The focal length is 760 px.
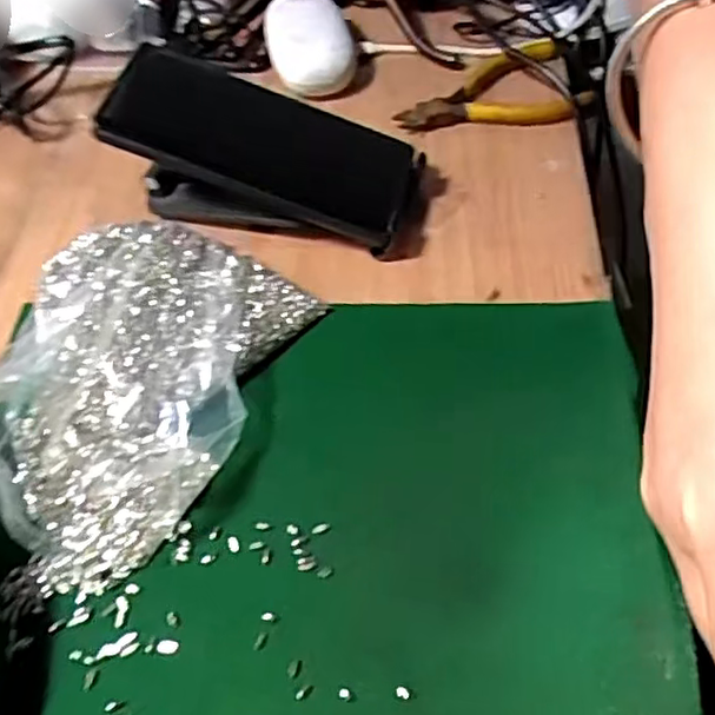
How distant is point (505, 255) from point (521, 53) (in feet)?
0.591

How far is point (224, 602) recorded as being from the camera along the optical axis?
0.998 feet

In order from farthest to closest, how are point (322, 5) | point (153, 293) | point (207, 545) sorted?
point (322, 5), point (153, 293), point (207, 545)

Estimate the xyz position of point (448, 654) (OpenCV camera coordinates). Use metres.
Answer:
(0.034, 0.112, 0.287)

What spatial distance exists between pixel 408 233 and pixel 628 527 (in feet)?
0.640

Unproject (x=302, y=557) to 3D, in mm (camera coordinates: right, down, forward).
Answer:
(-23, 82, 312)

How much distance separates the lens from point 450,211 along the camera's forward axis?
43.7 cm

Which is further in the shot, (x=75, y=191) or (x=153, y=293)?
(x=75, y=191)

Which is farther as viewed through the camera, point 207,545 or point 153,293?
point 153,293

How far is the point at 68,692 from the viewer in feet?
0.937

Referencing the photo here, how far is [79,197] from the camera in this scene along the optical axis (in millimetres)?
468

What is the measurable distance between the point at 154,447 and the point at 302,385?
0.244 ft

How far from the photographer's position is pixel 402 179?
440 mm

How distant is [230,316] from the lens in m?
0.370

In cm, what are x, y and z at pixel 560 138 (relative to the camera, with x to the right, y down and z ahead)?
(12.4, -13.5, 47.6)

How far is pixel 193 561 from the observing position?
1.034ft

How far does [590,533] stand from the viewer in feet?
1.026

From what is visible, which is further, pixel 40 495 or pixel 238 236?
pixel 238 236

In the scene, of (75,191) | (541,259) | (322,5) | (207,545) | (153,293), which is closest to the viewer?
(207,545)

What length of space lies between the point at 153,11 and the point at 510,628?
0.467 metres

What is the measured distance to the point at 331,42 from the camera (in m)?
0.500

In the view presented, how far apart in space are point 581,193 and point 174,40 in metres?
0.326

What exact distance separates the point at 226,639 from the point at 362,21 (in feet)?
1.577
